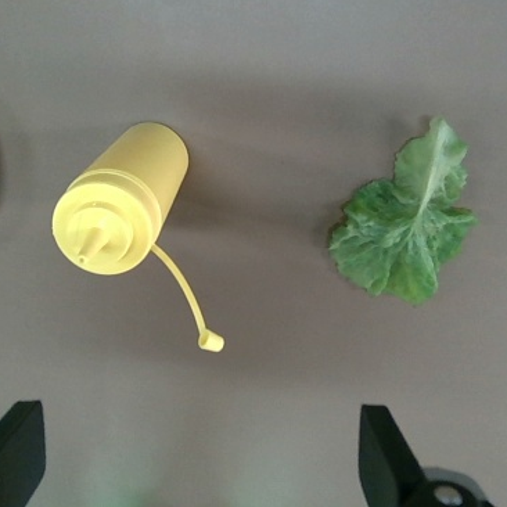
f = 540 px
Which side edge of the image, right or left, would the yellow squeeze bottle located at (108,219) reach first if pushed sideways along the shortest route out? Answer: Left.
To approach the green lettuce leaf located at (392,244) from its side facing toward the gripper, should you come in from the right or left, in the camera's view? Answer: Left.
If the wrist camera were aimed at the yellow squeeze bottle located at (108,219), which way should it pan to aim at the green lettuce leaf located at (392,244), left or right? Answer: Right.
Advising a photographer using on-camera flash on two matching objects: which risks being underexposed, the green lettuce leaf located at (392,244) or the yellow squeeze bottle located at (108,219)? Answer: The green lettuce leaf.
